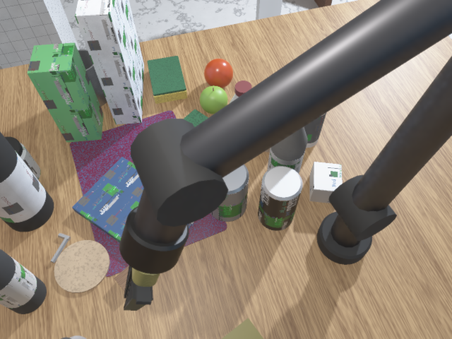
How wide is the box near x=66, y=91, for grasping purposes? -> About 0.095 meters
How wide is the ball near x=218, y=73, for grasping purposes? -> About 0.063 meters
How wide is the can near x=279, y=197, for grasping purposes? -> About 0.062 meters
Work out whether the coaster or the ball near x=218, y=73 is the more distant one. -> The ball
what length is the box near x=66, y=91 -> About 0.207 meters
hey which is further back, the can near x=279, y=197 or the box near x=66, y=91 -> The box
